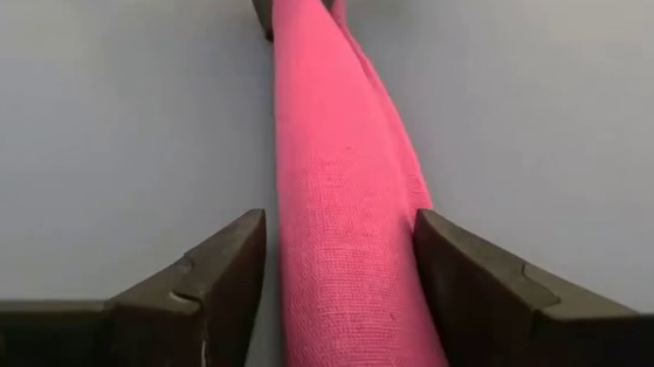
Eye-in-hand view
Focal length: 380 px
distance, fingertips to the cloth at pixel (350, 184) (inches):
0.5
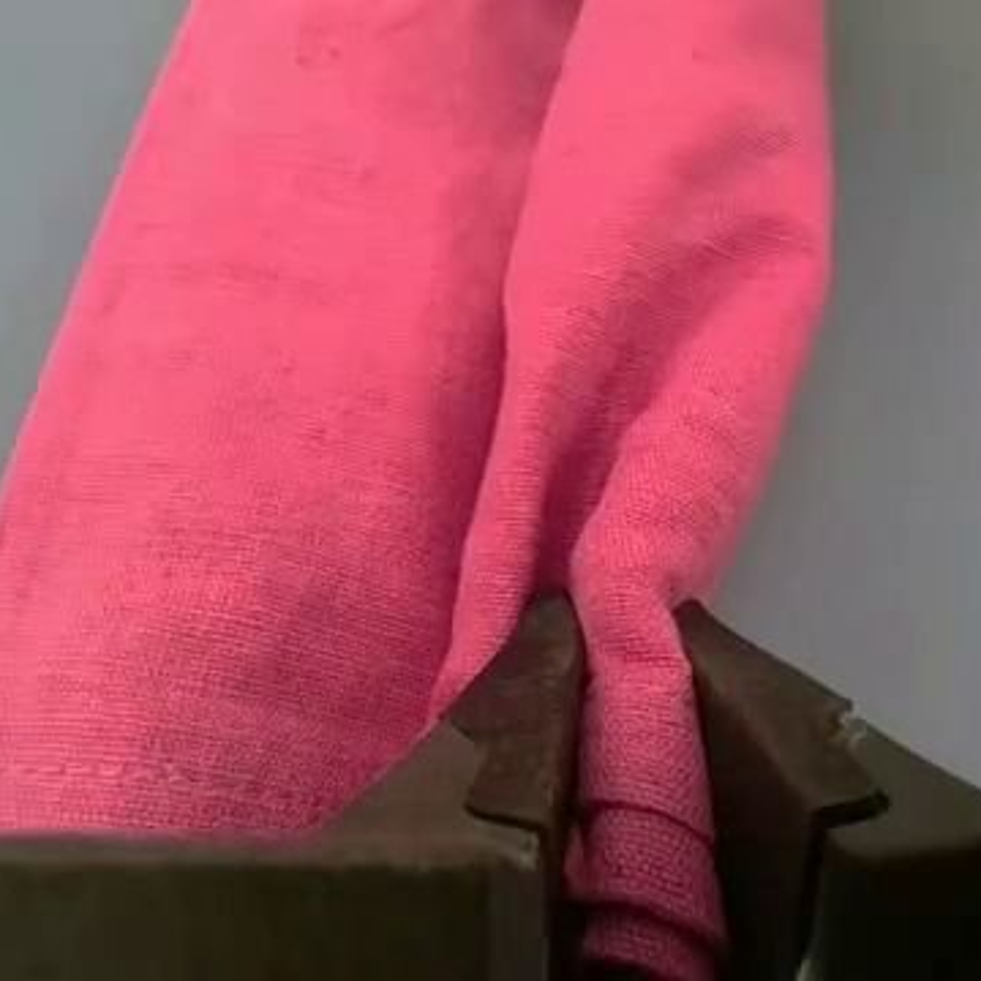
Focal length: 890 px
distance, fingertips to the cloth at pixel (429, 350) (inches):
2.1
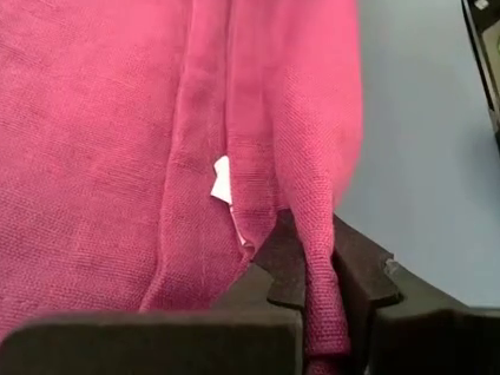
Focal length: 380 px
distance, fingertips to the cloth at pixel (97, 68) (inches):
3.5
